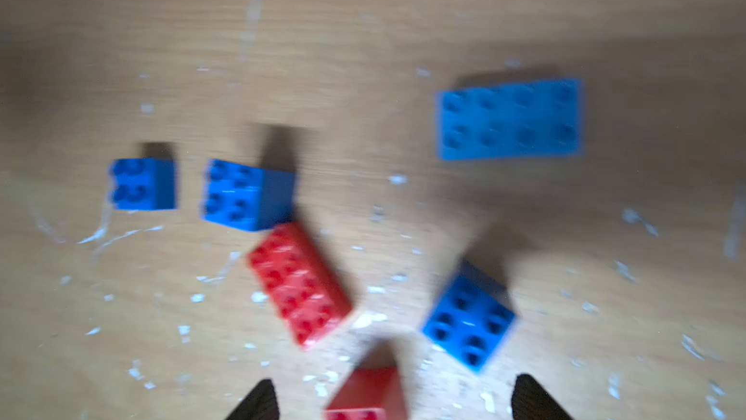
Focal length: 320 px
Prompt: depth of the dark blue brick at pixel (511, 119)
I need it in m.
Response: 0.15 metres

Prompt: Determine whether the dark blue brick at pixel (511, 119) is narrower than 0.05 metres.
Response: yep

